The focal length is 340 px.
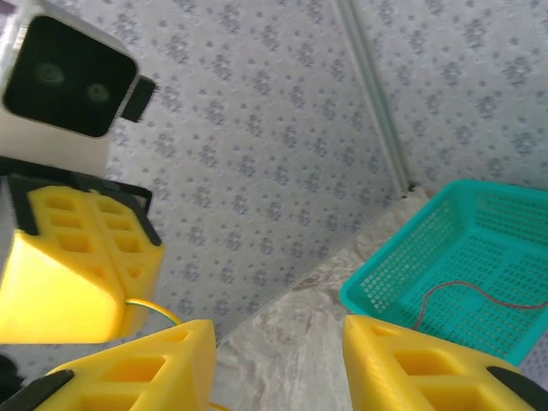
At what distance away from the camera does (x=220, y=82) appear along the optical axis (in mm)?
646

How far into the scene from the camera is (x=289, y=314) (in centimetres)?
73.1

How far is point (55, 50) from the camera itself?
0.407 feet

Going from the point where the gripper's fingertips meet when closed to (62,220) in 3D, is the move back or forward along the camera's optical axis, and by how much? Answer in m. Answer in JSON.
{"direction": "forward", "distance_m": 0.023}

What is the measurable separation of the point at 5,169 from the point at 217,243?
2.041 feet

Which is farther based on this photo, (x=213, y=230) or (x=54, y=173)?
(x=213, y=230)

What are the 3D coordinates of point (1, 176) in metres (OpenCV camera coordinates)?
(-0.107, -0.011, 0.130)

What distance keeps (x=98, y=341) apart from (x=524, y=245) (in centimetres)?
69.9

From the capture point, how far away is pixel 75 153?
6.17 inches

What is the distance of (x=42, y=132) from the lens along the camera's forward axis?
14.1 cm

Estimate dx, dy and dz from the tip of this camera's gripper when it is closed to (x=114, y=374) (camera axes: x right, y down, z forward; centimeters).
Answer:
(-3.4, -0.1, -2.5)

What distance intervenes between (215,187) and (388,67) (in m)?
0.456

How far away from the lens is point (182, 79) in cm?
61.6

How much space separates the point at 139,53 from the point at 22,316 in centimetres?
58.5

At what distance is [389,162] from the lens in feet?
2.885

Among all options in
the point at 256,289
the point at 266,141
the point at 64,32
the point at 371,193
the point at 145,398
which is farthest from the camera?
the point at 371,193

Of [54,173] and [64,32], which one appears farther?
[54,173]

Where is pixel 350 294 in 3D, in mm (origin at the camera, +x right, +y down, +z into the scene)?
(129, 151, 571)

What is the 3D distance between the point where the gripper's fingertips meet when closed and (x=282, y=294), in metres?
0.719

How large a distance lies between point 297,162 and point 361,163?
18.6cm

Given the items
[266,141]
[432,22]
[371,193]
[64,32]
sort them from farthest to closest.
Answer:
[371,193], [266,141], [432,22], [64,32]

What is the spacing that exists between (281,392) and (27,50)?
2.053 ft

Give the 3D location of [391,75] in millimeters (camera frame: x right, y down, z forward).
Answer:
(255, -285, 729)

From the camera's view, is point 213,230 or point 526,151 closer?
point 526,151

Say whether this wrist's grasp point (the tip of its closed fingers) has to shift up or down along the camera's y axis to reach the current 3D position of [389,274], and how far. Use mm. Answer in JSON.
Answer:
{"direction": "down", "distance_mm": 90}

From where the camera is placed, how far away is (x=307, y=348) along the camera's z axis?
0.644 meters

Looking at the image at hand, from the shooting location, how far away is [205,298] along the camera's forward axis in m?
0.777
